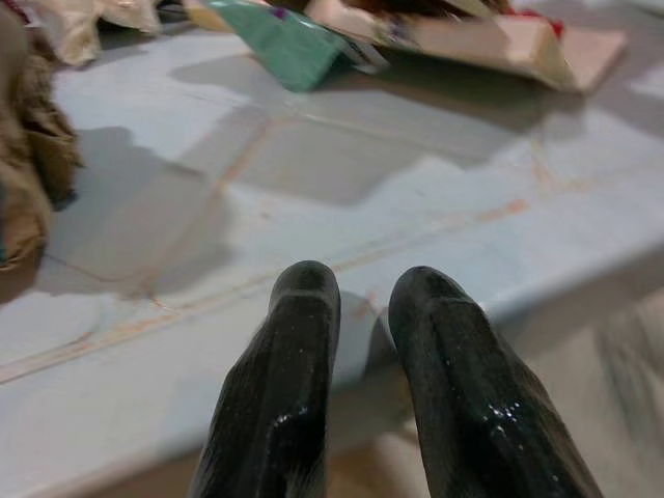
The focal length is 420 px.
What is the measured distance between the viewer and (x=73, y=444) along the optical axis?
0.087 meters

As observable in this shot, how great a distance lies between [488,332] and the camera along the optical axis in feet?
0.228

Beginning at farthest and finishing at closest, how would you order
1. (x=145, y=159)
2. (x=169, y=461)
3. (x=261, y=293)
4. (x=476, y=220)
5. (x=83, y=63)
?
(x=83, y=63) → (x=145, y=159) → (x=476, y=220) → (x=261, y=293) → (x=169, y=461)

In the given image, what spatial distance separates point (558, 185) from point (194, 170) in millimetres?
134

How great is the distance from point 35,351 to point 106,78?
17.8cm

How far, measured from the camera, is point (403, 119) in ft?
0.610

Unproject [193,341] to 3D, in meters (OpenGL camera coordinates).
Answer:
(-0.036, -0.023, -0.105)

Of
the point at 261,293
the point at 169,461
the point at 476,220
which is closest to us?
the point at 169,461

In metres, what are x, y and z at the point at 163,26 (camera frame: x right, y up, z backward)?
(-0.118, 0.153, -0.286)

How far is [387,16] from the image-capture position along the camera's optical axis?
0.166m

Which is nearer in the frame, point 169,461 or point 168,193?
point 169,461

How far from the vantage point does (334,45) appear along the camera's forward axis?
190mm

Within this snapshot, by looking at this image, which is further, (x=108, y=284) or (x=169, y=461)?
(x=108, y=284)

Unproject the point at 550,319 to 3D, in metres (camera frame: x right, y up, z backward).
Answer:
(0.063, -0.020, -0.123)

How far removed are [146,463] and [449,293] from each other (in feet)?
0.233

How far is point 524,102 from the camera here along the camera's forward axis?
0.636 feet

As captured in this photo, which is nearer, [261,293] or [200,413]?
[200,413]

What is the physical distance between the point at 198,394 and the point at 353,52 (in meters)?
0.175

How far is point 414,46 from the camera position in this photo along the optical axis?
0.542ft

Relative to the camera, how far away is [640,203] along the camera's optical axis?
0.462ft

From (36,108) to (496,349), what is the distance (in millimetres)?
161

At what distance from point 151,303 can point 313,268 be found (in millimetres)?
48

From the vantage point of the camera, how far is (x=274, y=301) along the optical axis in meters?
0.094
